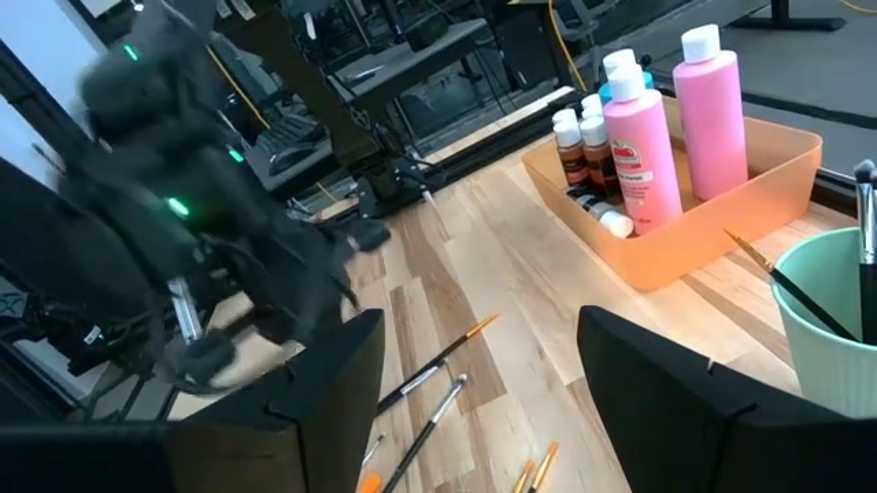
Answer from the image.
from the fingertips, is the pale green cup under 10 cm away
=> no
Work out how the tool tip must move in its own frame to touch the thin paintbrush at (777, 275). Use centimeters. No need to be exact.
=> In the end effector's own frame, reaching the thin paintbrush at (777, 275) takes a move of 16 cm to the right, 4 cm down and 11 cm forward.
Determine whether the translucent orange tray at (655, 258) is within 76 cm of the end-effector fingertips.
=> yes
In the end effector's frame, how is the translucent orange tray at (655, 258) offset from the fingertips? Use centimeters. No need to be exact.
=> The gripper should go 16 cm to the right, 8 cm down and 24 cm forward.
